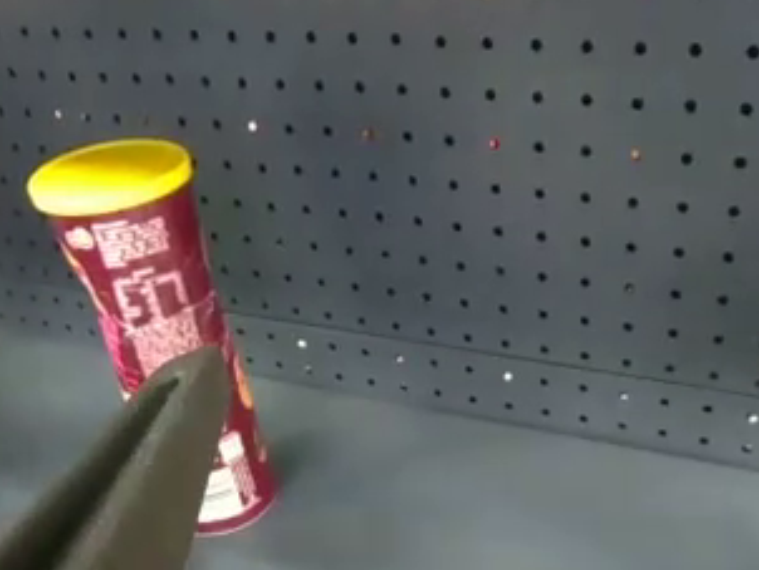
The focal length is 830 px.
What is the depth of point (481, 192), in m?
0.43
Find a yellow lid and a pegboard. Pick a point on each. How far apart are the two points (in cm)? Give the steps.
Yellow lid: pixel (109, 177), depth ~ 34.7 cm
Pegboard: pixel (584, 164), depth ~ 40.3 cm
Difference in the image plane ~ 20.9 cm
Depth difference = 40.3 - 34.7 = 5.6 cm
Distance = sqrt(difference in the image plane**2 + depth difference**2) = sqrt(20.9**2 + 5.6**2) = 21.6 cm
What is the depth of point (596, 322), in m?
0.46
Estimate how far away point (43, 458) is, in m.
0.52
